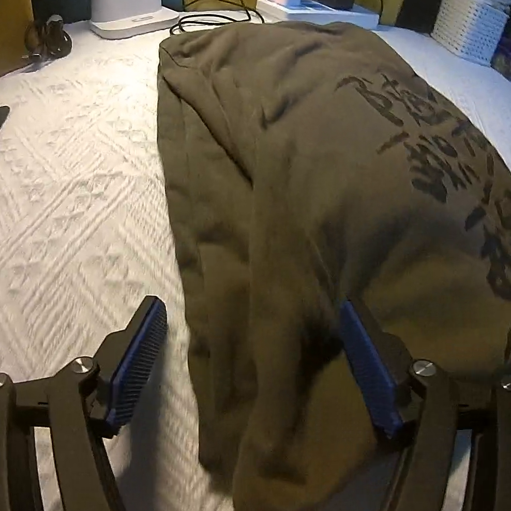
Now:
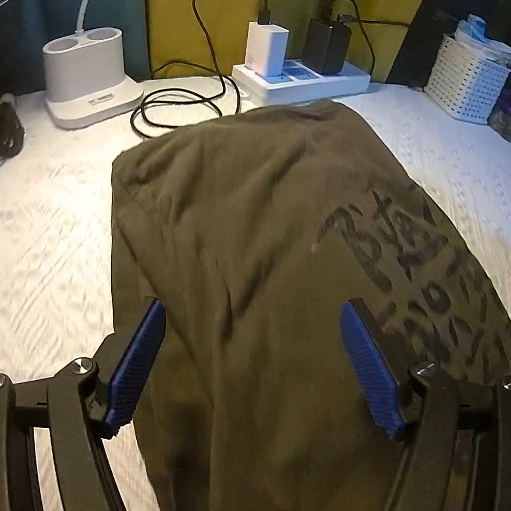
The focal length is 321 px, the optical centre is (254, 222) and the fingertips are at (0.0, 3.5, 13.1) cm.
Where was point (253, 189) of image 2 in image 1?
[280, 58]
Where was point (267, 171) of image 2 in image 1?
[291, 50]
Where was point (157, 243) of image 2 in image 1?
[200, 85]
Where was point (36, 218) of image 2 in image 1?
[86, 87]
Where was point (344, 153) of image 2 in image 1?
[356, 51]
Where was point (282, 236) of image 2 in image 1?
[305, 84]
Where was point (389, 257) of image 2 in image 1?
[399, 107]
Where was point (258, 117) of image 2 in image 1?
[282, 25]
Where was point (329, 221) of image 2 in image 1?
[344, 81]
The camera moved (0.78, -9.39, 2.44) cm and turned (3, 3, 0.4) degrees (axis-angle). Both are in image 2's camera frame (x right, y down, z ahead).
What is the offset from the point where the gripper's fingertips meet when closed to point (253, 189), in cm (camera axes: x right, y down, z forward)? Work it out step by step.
Match in image 1: (280, 58)
Lens distortion: too large to triangulate
Depth by eye: about 20.8 cm
Right of the camera = (x - centre x) * depth / focal length = (253 - 254) * 20.8 / 321 = -0.1 cm
Down from the camera = (y - centre y) * depth / focal length = (189 - 222) * 20.8 / 321 = -2.1 cm
Offset = (right, down, depth) - fingertips = (-0.1, -2.1, 20.8) - (0.0, 3.5, 13.1) = (-0.1, -5.6, 7.7) cm
If I closed now, would that point be between the fingertips? no
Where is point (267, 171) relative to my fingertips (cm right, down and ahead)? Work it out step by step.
Match in image 1: (291, 50)
Lens distortion: too large to triangulate
Depth by eye: about 21.7 cm
Right of the camera = (x - centre x) * depth / focal length = (267 - 254) * 21.7 / 321 = 0.9 cm
Down from the camera = (y - centre y) * depth / focal length = (171 - 222) * 21.7 / 321 = -3.4 cm
Offset = (right, down, depth) - fingertips = (0.9, -3.4, 21.7) - (0.0, 3.5, 13.1) = (0.9, -6.9, 8.6) cm
If I closed now, would that point be between the fingertips? no
